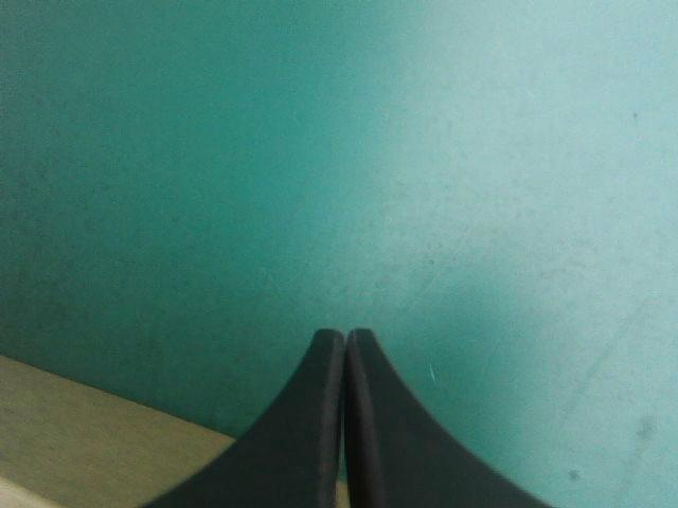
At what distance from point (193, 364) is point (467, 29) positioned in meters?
0.236

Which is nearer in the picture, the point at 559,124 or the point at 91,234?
the point at 559,124

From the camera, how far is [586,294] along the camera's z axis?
0.249 metres

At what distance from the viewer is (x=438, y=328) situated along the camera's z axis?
0.263 m

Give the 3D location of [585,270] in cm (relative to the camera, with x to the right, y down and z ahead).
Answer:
(11.8, 1.9, 25.0)

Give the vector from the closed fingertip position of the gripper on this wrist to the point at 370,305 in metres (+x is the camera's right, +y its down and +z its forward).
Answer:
(0.016, 0.008, 0.151)

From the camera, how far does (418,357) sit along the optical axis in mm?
264

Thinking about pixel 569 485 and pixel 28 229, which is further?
pixel 28 229

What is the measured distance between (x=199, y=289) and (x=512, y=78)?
0.667 feet

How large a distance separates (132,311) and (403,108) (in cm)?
19.3

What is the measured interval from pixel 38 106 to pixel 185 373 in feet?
0.653

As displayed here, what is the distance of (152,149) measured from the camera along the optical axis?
317 mm

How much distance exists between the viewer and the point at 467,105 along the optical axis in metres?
0.274

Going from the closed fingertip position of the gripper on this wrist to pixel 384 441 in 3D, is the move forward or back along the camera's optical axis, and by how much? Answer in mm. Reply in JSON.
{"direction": "back", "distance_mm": 47}

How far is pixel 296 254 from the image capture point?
0.286 metres

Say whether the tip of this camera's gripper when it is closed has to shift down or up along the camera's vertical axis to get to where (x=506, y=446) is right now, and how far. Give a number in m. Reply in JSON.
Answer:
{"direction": "down", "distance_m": 0.071}

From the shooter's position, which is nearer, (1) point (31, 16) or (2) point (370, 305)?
(2) point (370, 305)

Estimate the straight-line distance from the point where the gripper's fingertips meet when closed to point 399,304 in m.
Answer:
0.151

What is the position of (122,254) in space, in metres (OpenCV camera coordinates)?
(-0.128, 0.015, 0.312)

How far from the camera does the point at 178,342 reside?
297mm

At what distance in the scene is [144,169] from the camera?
31.6 cm

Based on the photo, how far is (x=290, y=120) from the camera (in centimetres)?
29.8

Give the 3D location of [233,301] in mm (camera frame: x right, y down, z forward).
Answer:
(-58, 40, 292)

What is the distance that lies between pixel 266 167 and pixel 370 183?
6.1 centimetres

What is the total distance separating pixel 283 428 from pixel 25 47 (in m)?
0.369
